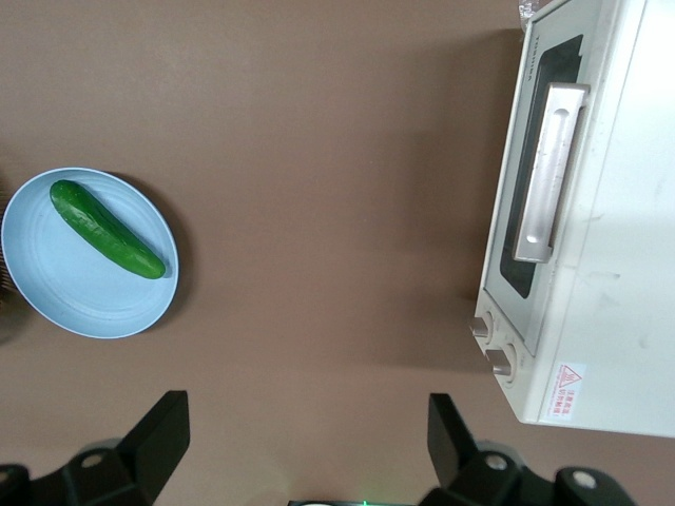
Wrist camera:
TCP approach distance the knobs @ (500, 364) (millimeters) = 222
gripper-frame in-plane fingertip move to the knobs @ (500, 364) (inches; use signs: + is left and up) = (-6, -3)
